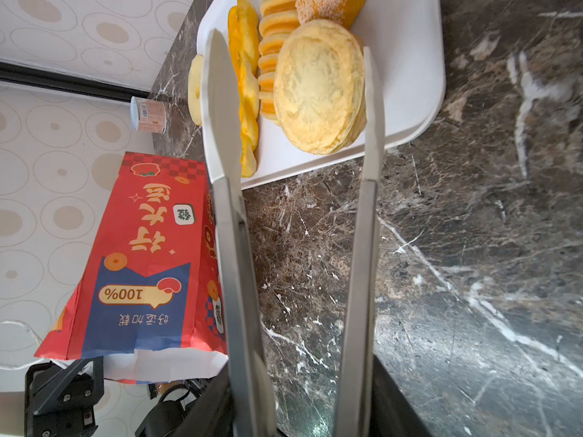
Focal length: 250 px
The lateral and vertical move bringing the gripper in line with the round bun seen at (318, 86) is 0.6 inches to the right and 3.5 inches up.
The forward distance from the fingertips along the gripper's pointing direction to the round bun seen at (318, 86) is 6.5 inches.
